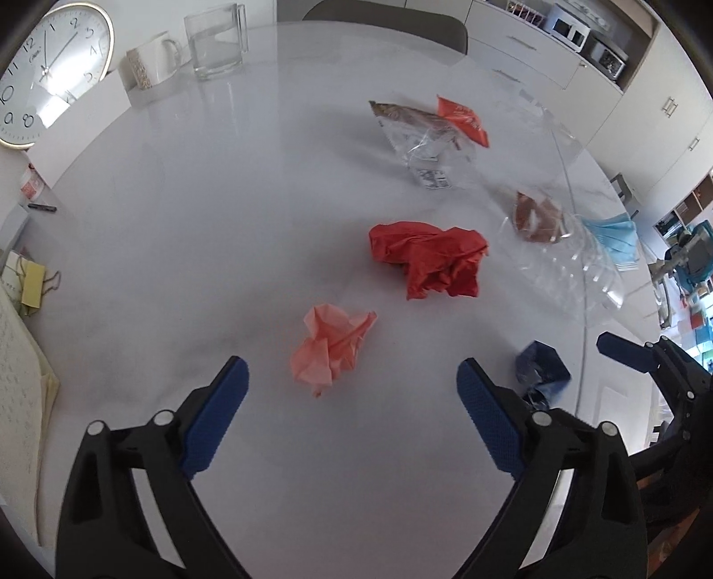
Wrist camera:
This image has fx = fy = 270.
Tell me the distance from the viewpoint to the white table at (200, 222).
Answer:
It's roughly 18.8 centimetres from the lens.
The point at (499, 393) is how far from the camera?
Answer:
Approximately 8.1 centimetres.
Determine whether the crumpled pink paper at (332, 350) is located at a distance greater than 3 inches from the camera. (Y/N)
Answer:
Y
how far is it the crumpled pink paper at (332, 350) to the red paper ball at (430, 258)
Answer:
Estimated: 7.3 centimetres.
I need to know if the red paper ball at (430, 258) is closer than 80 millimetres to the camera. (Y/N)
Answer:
N
